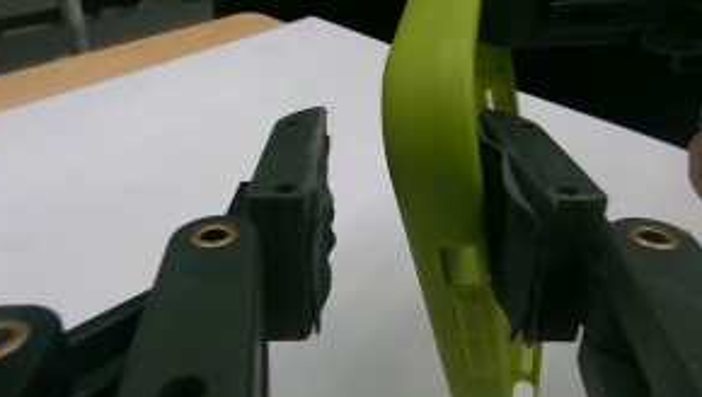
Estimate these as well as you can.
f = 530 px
the case near [446, 185] distance to camera: 8.9 cm.
farther from camera (the point at [497, 177] vs the point at [252, 114]): The point at [252, 114].
lens-to-point at [562, 236] distance: 7.6 cm.
the point at [698, 291] camera distance: 6.3 cm.
